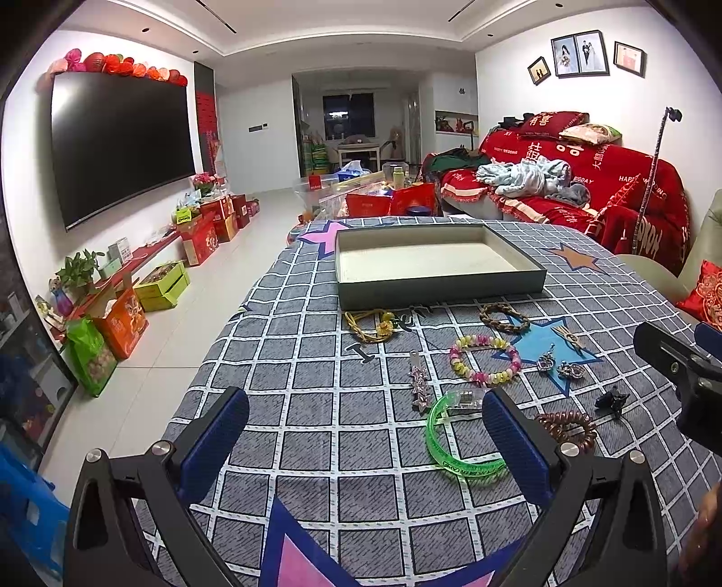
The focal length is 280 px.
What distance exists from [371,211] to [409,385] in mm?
805

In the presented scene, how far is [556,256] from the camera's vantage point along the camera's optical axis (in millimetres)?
451

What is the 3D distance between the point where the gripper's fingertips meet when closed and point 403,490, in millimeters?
89

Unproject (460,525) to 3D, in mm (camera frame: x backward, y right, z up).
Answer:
(-126, 59, -133)

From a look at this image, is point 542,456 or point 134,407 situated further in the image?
point 134,407

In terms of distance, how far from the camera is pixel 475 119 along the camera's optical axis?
3.85 m

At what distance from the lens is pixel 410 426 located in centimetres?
19.5

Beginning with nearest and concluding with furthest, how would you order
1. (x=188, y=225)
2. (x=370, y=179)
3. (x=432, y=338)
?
(x=432, y=338), (x=370, y=179), (x=188, y=225)

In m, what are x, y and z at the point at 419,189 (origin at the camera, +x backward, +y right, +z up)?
(-0.967, 0.209, 0.449)

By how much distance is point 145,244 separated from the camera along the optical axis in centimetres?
169.3

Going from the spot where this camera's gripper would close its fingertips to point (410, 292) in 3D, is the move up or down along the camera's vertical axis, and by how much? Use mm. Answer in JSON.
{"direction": "up", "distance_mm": 54}

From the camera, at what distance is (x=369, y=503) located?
0.479 feet

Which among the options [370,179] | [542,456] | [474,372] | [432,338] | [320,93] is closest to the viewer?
[542,456]

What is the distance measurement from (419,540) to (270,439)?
0.429 feet

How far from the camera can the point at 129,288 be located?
1135 millimetres

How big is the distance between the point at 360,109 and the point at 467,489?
20.427 ft

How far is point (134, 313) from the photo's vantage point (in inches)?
45.35

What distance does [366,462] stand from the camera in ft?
0.57

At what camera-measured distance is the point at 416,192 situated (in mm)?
970

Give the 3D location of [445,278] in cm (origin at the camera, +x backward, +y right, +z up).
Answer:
(-31.5, 9.4, 3.6)

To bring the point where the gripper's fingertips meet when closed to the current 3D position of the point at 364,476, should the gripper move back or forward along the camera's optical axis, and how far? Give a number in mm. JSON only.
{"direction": "forward", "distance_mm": 32}

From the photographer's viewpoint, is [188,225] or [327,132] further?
[327,132]

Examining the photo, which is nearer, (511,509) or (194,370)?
(511,509)

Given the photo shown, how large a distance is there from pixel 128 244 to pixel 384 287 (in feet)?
6.92

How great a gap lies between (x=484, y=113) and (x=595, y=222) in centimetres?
311.3

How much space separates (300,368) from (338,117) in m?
6.06

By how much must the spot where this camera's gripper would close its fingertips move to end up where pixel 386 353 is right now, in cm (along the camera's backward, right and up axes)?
(-13.5, 2.1, -0.8)
